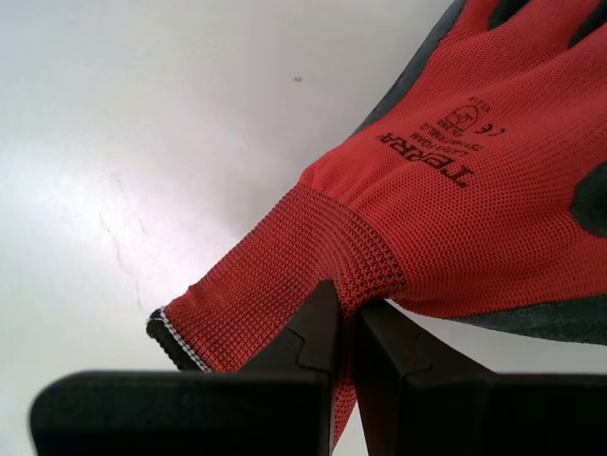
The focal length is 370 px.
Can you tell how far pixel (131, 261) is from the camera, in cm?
Roughly 21.6 centimeters.
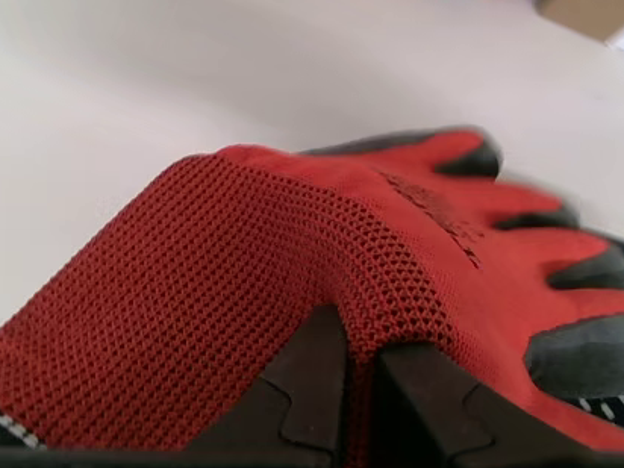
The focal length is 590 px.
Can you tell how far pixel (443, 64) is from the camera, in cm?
Roughly 34.4 centimeters.
